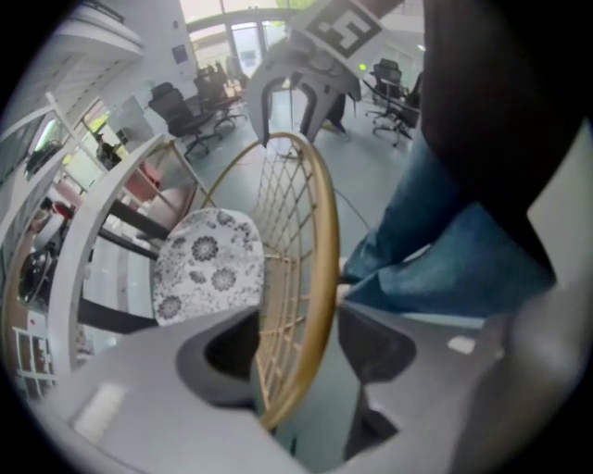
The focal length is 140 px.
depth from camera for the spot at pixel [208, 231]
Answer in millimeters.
Around 391 millimeters.
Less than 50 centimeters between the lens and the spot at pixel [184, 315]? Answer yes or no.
Yes.
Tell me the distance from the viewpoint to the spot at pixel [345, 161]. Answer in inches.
Around 48.6 inches.
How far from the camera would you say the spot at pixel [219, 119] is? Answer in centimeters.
Around 183.0 centimeters.
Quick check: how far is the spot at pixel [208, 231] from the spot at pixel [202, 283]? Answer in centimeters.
Around 15.8 centimeters.
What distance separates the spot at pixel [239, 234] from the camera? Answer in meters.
Around 0.385 meters.
